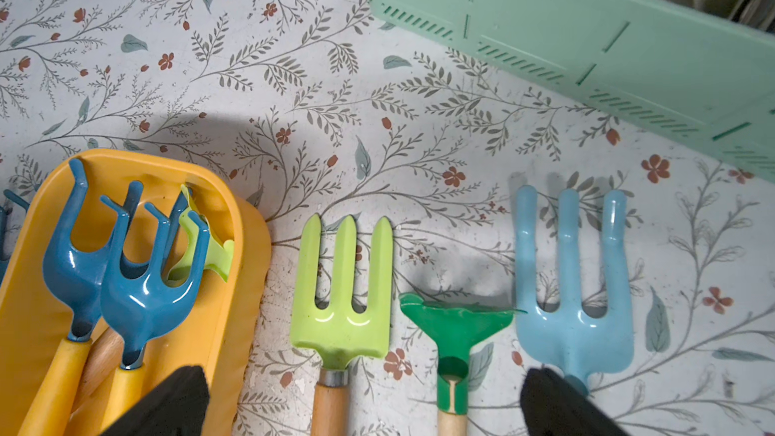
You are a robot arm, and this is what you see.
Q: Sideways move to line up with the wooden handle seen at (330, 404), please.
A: It comes to 1.0 inches to the left.
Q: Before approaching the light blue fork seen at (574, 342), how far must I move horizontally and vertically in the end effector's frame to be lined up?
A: It's 5.0 inches to the right and 3.2 inches down in the gripper's frame.
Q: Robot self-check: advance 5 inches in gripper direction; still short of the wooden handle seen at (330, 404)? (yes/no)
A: no
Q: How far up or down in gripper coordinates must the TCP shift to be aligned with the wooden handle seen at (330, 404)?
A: For the arm to point straight at the wooden handle seen at (330, 404), its up/down shift in gripper coordinates is 4.7 inches down.
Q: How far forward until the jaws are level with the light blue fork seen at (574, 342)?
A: Estimated 3.4 inches.
